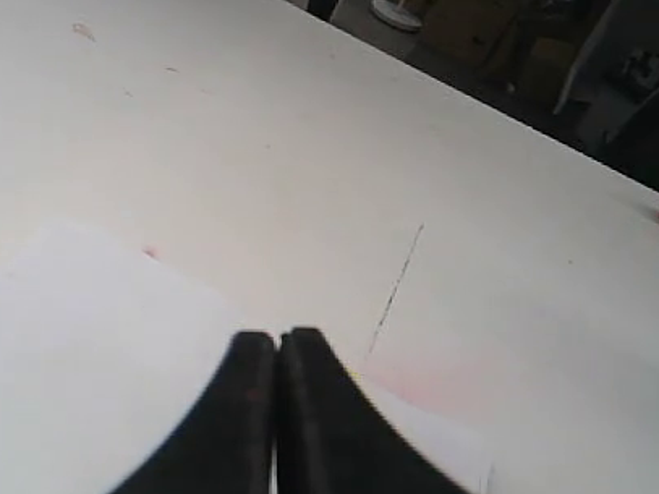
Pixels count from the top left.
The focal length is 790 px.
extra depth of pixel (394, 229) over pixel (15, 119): 3.0in
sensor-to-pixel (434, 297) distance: 18.5in
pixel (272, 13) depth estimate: 29.3in
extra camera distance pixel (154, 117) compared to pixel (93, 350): 6.7in
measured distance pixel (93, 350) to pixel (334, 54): 18.3in
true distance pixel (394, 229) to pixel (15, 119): 9.4in
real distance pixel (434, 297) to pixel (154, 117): 8.2in
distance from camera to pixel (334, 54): 28.6in
